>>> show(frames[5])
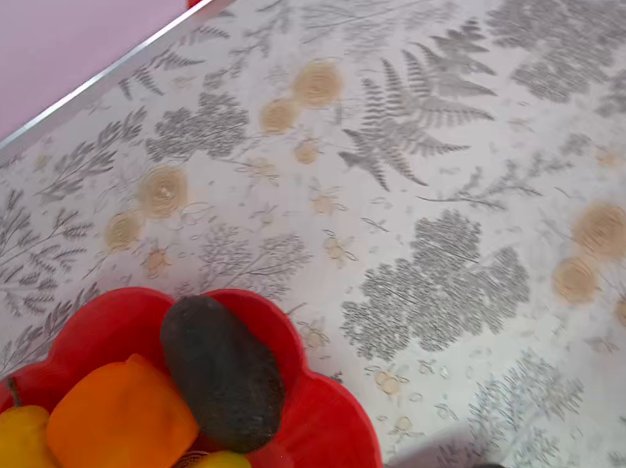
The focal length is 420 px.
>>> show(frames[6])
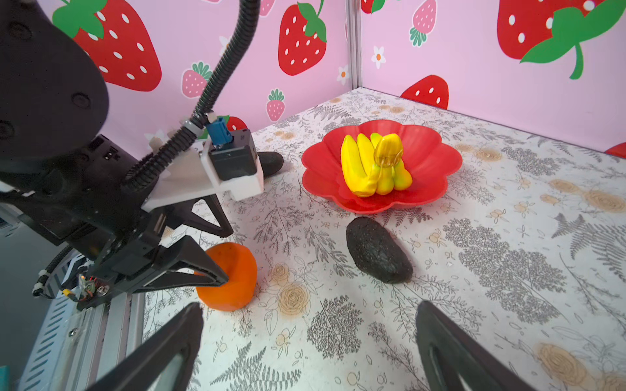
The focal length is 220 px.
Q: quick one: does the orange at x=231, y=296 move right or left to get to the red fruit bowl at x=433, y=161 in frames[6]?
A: right
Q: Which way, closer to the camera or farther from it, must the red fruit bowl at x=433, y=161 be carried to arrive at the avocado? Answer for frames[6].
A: closer
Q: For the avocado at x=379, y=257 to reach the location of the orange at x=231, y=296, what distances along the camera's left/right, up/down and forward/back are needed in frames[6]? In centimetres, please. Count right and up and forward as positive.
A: -15.9, -3.3, -1.9
